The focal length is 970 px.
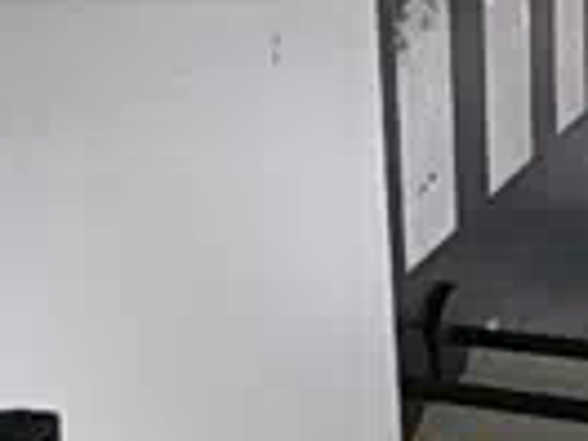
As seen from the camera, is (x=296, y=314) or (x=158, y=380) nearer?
(x=158, y=380)

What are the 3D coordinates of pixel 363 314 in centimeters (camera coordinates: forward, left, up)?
(69.5, -5.1, -6.6)

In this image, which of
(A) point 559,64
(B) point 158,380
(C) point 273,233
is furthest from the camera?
(A) point 559,64

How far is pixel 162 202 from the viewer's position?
0.485 meters

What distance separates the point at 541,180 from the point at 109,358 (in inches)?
143.28

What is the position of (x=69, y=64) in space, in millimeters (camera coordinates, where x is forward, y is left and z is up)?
(419, 93, 66)

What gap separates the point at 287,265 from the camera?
593 mm

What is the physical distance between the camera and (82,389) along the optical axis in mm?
448

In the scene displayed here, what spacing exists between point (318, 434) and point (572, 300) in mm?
4158

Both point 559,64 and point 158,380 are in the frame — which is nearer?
point 158,380

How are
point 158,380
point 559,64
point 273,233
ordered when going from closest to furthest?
point 158,380
point 273,233
point 559,64

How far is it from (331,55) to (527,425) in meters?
2.260

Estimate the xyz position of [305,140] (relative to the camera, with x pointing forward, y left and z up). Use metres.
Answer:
(0.600, -0.008, 0.050)

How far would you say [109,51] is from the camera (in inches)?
17.29

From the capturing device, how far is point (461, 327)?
9.845ft

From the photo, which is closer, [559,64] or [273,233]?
[273,233]

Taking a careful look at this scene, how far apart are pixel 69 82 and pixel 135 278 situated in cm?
10.3

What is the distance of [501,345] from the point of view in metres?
2.912

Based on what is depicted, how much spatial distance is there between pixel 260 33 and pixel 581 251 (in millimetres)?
4411

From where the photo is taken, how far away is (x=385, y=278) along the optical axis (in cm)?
71.8

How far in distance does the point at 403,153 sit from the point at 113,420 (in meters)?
2.202

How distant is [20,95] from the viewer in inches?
15.60

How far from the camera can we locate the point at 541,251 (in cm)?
400.7
